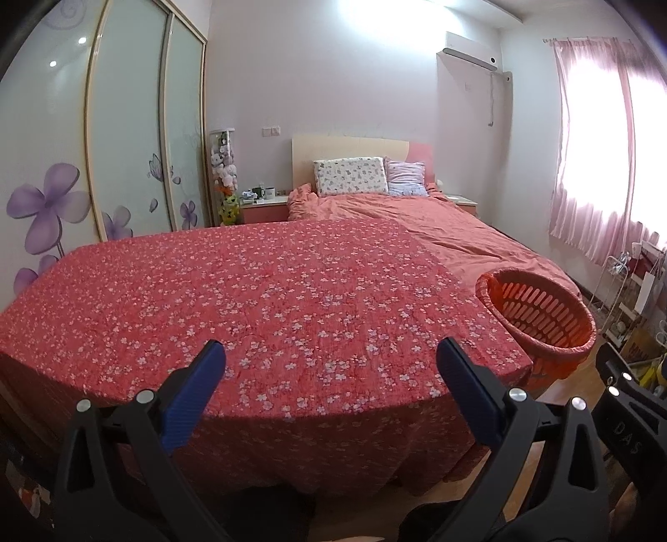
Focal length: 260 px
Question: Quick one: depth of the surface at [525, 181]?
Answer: 220cm

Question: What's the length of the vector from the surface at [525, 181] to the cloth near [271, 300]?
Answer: 315cm

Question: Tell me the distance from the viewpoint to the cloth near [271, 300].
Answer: 36cm

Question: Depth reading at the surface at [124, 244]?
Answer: 58cm

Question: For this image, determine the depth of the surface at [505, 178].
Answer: 250cm

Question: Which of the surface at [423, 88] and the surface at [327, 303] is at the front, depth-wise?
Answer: the surface at [327, 303]

